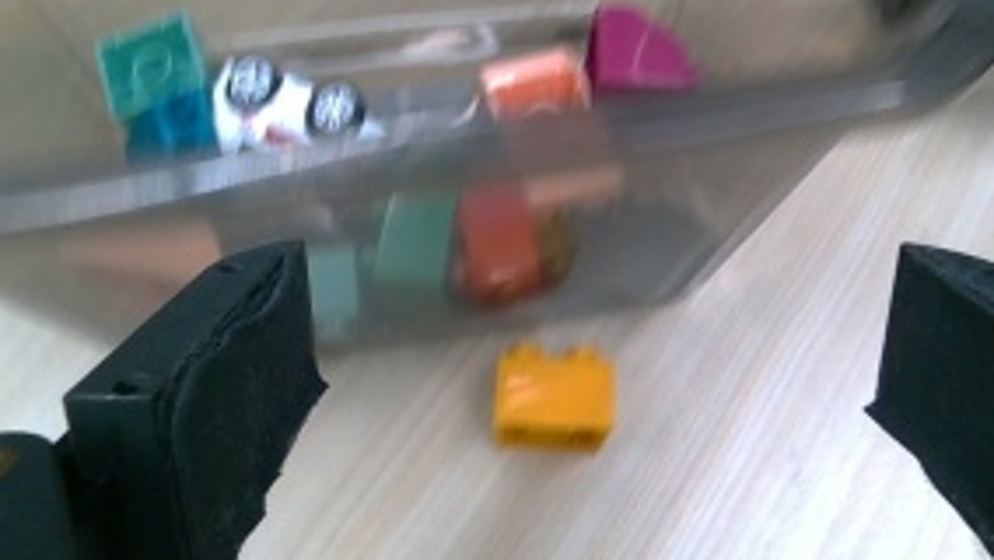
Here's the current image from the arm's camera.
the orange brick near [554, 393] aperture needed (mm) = 32
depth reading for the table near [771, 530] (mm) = 219
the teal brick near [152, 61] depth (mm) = 253
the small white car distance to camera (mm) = 223
